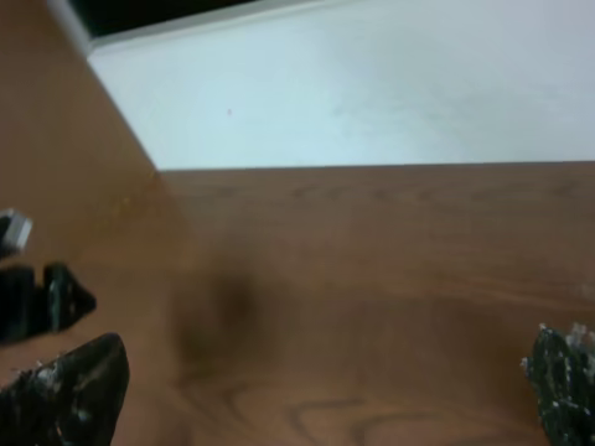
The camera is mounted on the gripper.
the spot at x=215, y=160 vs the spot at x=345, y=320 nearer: the spot at x=345, y=320
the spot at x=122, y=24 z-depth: 998 mm
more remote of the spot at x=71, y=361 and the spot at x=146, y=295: the spot at x=146, y=295
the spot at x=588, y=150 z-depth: 701 mm
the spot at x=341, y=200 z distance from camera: 865 mm
